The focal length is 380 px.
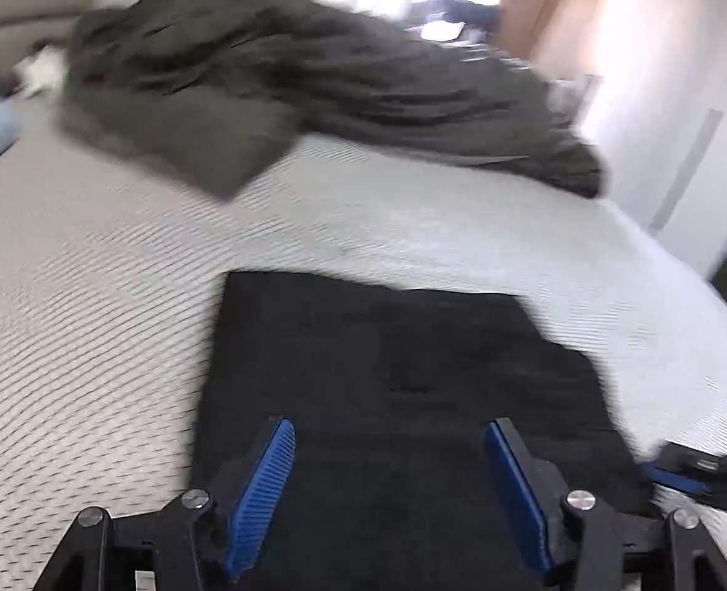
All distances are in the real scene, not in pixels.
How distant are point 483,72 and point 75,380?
50.47 inches

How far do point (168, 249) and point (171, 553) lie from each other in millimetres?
471

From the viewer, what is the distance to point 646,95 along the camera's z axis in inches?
79.83

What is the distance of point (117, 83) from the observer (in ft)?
2.187

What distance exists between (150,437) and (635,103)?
10.933 ft

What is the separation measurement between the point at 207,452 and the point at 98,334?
0.182 meters

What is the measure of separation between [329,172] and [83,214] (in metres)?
0.484

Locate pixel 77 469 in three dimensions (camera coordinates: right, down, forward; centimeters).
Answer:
(-23.0, 12.8, 21.5)

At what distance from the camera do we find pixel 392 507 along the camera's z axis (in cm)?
25.6

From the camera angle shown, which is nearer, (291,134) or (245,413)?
(245,413)

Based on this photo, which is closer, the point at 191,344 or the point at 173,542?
the point at 173,542

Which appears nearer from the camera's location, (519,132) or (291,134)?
(291,134)

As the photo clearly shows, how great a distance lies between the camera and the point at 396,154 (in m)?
0.946

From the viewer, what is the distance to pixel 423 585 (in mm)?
210

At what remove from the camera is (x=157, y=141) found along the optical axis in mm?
569

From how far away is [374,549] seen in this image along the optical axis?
8.95 inches

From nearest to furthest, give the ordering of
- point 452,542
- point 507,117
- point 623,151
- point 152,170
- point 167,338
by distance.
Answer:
point 452,542, point 167,338, point 152,170, point 507,117, point 623,151

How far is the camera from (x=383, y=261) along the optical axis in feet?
1.864

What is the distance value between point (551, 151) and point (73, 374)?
4.491 ft

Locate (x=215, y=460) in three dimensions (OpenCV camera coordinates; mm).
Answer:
(-115, 122, 256)

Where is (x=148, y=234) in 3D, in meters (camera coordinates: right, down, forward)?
(-0.301, -0.090, 0.471)

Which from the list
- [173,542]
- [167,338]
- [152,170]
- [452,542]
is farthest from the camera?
[152,170]

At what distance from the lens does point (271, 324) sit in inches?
15.28
